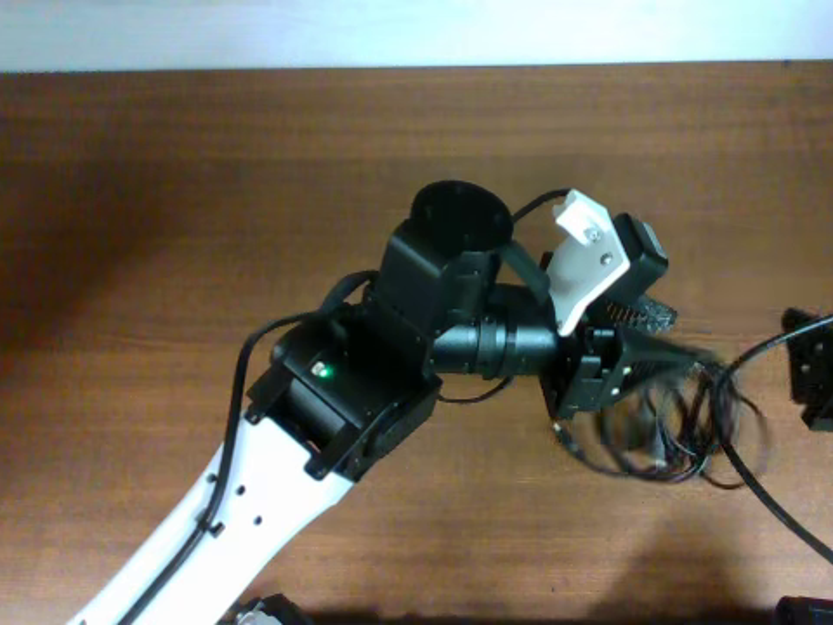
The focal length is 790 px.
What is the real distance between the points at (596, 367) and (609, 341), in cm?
2.6
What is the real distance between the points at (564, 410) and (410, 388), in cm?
11.2
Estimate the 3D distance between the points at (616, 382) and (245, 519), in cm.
25.0
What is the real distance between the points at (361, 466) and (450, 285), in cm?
11.5
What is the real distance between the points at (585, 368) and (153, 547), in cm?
25.4
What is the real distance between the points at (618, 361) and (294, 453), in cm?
20.1
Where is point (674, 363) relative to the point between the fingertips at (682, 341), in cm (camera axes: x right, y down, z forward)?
-1.0, 1.4, -1.8
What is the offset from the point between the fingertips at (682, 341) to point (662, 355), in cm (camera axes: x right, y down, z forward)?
-2.2, 0.8, -3.6
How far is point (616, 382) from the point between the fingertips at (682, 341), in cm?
6.0
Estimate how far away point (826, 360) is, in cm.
56.6
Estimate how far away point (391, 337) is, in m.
0.452
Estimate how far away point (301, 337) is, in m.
0.435
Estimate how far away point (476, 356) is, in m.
0.483
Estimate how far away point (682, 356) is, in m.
0.524
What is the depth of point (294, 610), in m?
0.712
